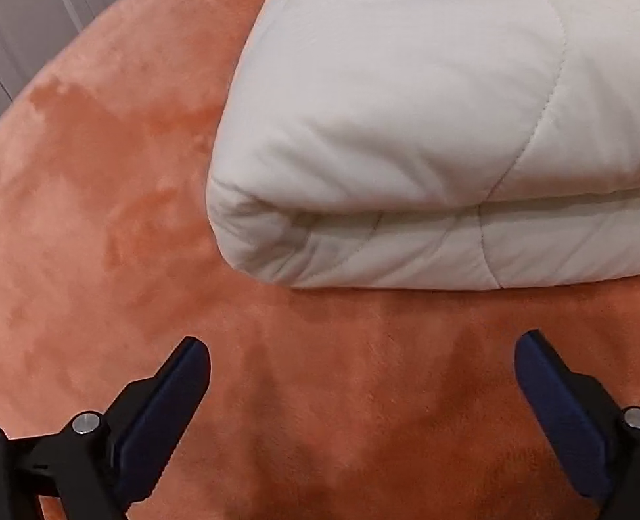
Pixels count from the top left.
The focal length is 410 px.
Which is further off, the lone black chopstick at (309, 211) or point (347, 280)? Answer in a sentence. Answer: This photo doesn't show any lone black chopstick.
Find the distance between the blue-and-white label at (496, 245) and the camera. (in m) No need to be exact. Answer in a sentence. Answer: I can't tell, because I don't see any blue-and-white label.
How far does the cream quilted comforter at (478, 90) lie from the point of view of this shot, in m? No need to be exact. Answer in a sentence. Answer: Judging by eye, the cream quilted comforter at (478, 90) is 0.09 m from the camera.
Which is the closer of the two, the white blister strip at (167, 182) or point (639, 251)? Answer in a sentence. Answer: There isn't a white blister strip in this view.
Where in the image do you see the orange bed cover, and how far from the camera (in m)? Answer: (64, 202), 0.22 m
